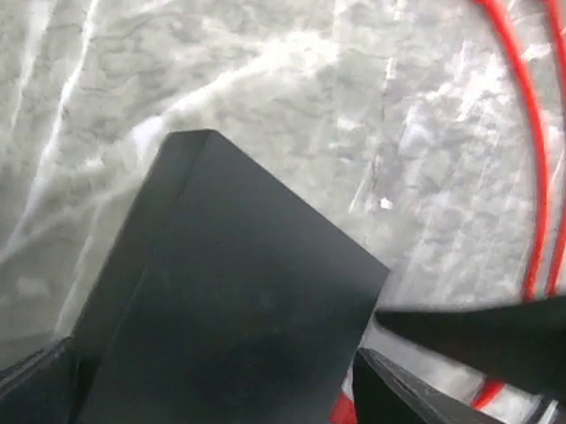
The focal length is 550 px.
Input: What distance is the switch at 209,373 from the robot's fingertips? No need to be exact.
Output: 2 centimetres
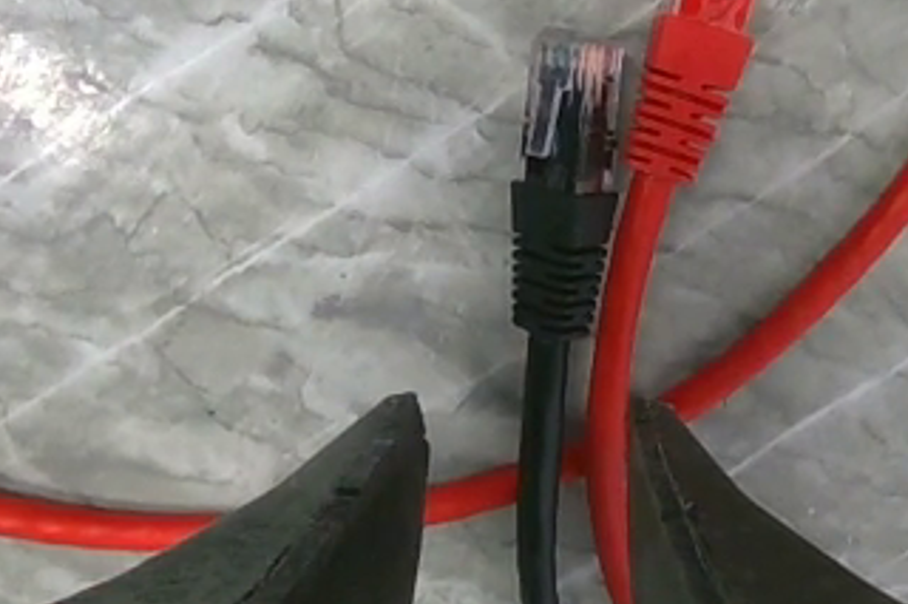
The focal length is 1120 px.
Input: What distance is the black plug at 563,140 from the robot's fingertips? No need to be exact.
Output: 4 centimetres
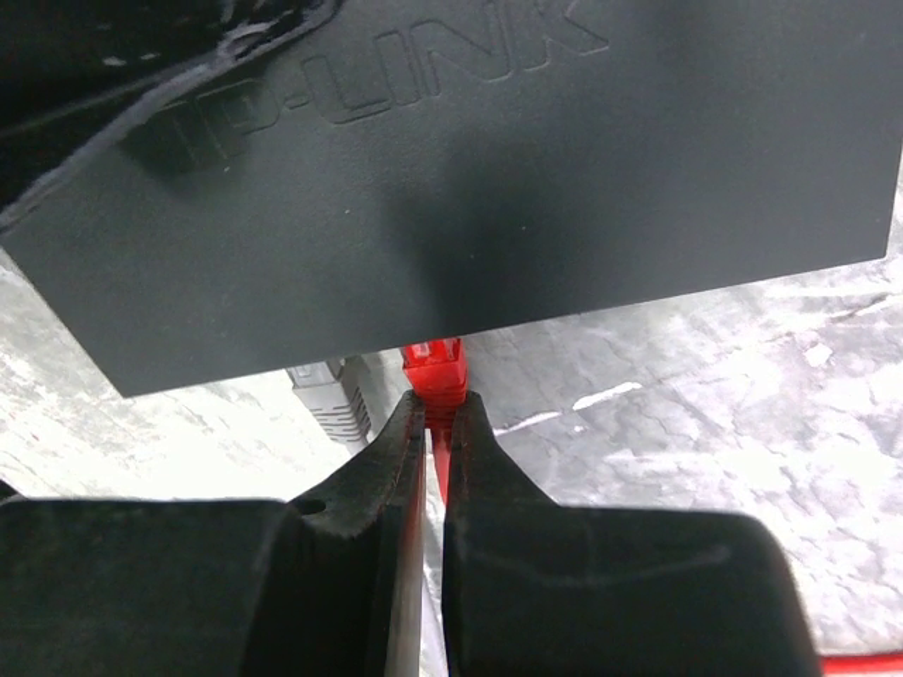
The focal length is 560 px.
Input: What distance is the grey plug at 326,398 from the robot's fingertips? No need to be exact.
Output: 3 centimetres
